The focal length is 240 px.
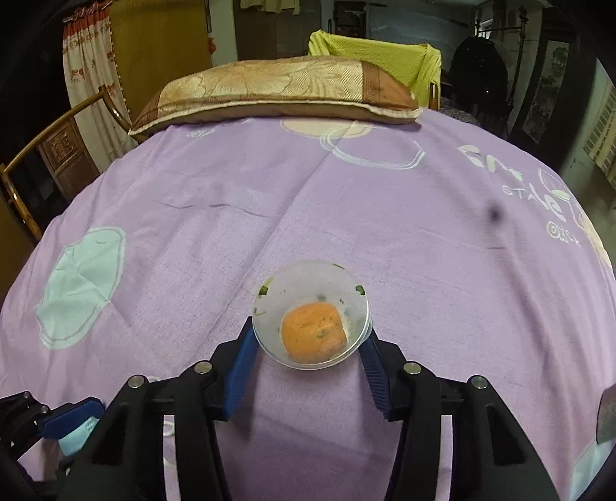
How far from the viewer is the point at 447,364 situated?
115 mm

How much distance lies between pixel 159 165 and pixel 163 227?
16.0cm

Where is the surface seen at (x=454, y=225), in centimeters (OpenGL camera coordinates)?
(13.2, 3.5, -18.6)

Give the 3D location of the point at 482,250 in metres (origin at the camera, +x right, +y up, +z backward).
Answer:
(0.151, 0.012, -0.167)

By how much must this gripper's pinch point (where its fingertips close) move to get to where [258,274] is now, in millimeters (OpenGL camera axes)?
(-36, 29, -29)

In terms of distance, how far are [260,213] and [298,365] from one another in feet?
0.438

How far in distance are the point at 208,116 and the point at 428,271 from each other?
428mm

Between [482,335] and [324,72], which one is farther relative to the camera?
[324,72]

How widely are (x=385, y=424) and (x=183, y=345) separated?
0.408 ft

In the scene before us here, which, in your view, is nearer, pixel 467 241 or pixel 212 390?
pixel 212 390

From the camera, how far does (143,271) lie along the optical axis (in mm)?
158

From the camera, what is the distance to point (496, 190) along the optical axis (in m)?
0.227

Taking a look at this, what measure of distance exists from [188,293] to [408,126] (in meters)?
0.411

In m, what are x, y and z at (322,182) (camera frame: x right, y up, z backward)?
(0.013, 0.080, -0.223)

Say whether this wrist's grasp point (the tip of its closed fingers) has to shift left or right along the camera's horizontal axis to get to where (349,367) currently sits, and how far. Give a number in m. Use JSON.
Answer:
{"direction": "right", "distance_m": 0.021}

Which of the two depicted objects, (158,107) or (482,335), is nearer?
(482,335)

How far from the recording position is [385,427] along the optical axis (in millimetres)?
98

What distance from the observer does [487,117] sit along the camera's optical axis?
4.390 ft

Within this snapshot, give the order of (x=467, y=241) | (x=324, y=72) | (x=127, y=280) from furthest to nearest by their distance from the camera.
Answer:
1. (x=324, y=72)
2. (x=467, y=241)
3. (x=127, y=280)

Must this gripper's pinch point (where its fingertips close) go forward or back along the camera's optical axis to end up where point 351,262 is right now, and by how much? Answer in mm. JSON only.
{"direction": "forward", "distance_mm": 34}

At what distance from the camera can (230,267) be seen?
161 millimetres

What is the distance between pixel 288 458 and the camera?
8.9 cm

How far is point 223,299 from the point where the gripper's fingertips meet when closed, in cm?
6.1

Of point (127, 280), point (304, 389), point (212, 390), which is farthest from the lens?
point (127, 280)

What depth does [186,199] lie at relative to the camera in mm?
211

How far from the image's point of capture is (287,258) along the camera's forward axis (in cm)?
16.6

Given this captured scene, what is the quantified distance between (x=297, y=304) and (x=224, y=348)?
0.133 feet
